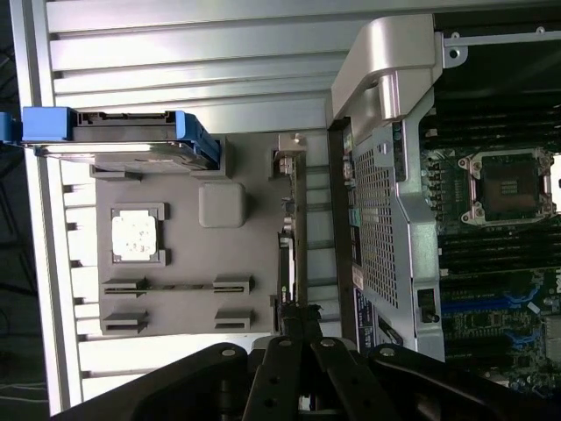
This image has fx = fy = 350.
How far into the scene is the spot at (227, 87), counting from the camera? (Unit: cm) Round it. 36 centimeters
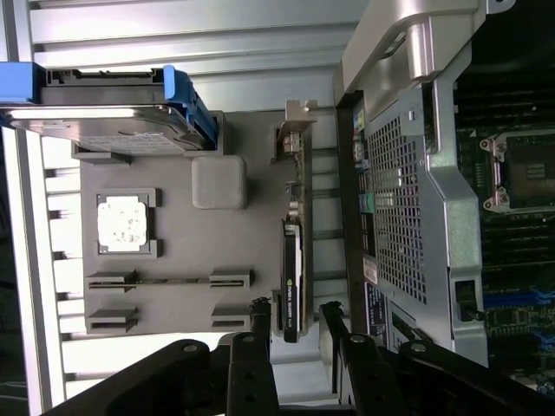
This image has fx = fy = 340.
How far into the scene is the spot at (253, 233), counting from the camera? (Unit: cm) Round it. 33 centimeters
